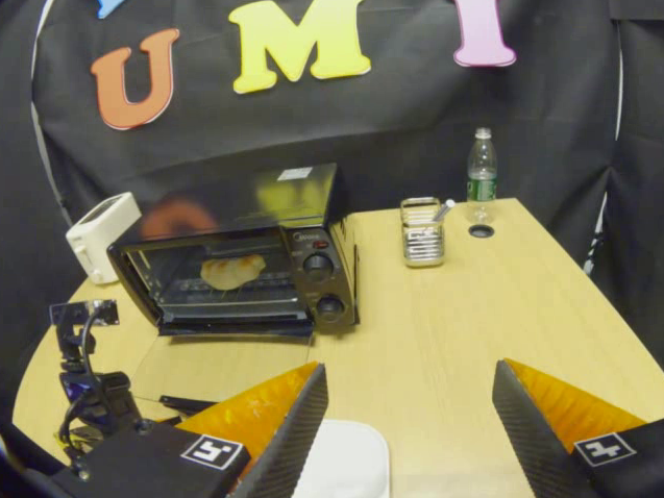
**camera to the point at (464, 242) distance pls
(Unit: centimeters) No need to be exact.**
59

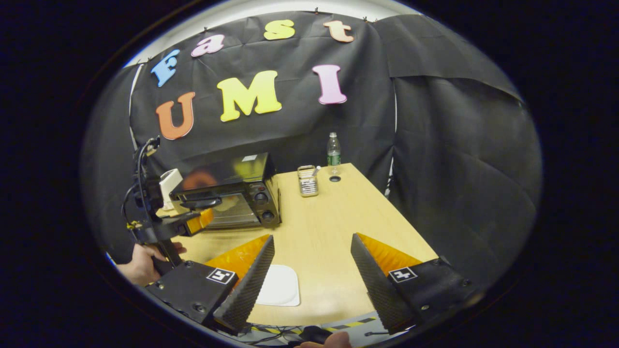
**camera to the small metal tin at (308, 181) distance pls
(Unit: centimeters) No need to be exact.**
60

